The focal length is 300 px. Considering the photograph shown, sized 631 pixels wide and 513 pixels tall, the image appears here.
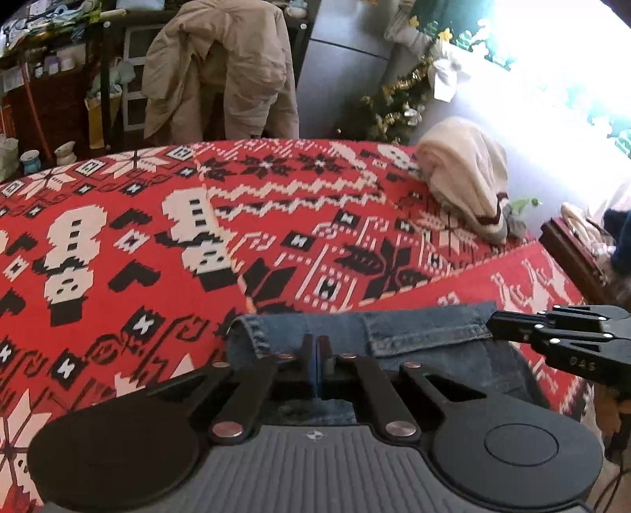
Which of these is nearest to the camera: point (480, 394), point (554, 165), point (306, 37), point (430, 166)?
point (480, 394)

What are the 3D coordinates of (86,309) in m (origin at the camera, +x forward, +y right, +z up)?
(0.164, -0.166, -0.028)

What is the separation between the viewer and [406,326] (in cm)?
19.2

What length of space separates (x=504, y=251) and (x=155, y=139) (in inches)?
46.76

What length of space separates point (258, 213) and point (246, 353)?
161 millimetres

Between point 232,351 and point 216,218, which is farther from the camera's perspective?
point 216,218

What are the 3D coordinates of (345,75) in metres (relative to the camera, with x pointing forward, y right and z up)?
(1.284, 0.159, 1.039)

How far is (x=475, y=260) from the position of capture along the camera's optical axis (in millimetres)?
328

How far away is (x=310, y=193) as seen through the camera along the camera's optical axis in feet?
1.08

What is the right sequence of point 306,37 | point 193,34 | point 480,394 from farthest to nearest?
point 306,37, point 193,34, point 480,394

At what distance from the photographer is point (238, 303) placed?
0.680ft

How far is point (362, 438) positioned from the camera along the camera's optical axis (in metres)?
0.06

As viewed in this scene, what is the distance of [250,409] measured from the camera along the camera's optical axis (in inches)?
2.56

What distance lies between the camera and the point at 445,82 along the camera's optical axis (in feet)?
3.35

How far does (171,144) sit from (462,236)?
1061 mm

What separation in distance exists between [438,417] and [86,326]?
0.21 meters

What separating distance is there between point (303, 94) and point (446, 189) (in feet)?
4.10

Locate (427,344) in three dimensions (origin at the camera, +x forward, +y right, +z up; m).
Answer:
(0.182, 0.076, -0.049)

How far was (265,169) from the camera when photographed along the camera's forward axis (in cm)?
34.4

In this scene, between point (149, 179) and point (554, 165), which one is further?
point (554, 165)

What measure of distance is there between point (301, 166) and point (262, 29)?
0.65 m

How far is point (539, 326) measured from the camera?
17.2cm

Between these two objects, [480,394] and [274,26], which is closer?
[480,394]
